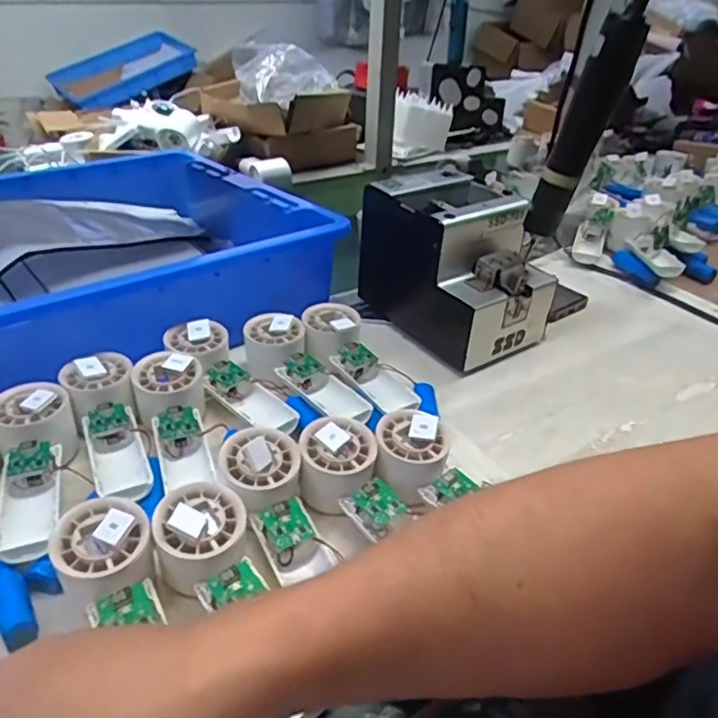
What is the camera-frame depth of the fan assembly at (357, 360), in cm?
58.1
